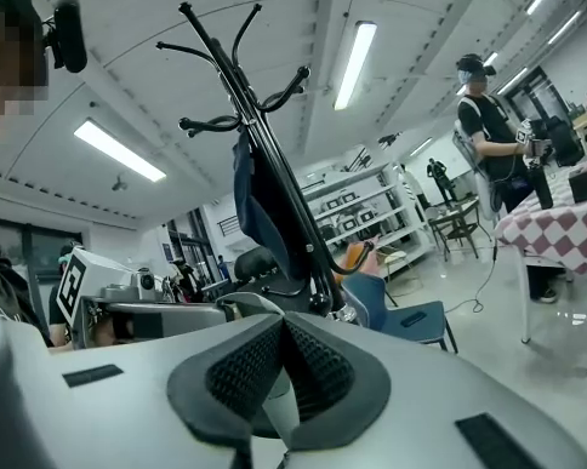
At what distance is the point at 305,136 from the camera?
112.93 inches

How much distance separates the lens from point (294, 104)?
85.19 inches

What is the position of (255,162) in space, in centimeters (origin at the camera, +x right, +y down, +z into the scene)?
(-6.3, -12.0, 28.8)

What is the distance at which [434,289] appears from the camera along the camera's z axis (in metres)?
1.882

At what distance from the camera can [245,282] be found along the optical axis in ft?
3.756

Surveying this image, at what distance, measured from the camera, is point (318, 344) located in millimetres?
83

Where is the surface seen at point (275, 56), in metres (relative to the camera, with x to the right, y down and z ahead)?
(-0.155, -1.761, 1.345)

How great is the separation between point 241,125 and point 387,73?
10.033ft

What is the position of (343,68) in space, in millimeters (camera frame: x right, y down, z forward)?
(544, -1706, 1447)

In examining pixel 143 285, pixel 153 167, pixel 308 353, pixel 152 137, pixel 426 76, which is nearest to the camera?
pixel 308 353

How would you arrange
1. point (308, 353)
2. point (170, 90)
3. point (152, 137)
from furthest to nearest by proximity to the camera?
point (152, 137)
point (170, 90)
point (308, 353)

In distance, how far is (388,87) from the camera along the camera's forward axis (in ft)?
7.576

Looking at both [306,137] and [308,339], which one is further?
[306,137]

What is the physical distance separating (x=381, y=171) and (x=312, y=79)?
2.350 m

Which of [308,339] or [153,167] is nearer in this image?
[308,339]

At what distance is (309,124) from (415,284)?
8.997 ft

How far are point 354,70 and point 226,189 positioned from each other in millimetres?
2887

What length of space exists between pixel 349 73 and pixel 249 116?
6.523 feet

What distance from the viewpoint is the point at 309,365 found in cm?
8.5

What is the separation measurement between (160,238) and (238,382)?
498.3cm

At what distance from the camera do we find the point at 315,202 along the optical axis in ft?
10.214

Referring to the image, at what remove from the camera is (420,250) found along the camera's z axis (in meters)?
2.941

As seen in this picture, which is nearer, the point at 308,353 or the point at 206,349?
the point at 206,349
